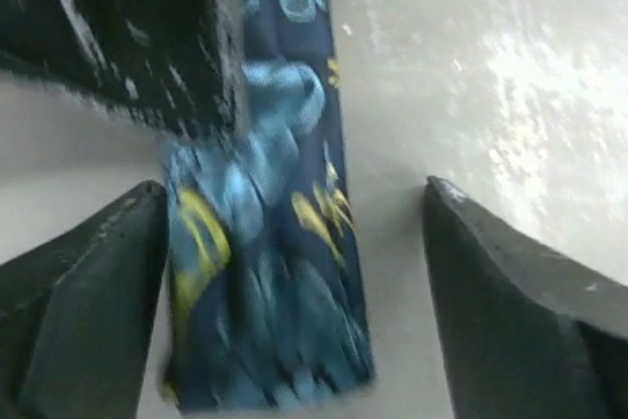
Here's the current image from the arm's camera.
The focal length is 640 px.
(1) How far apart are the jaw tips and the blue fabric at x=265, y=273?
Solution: 28 mm, roughly.
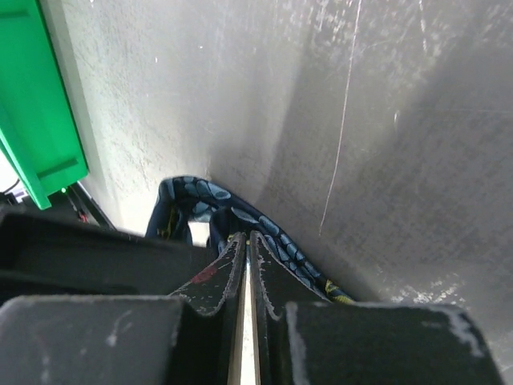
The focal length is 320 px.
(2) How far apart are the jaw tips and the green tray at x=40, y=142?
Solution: 258 mm, roughly.
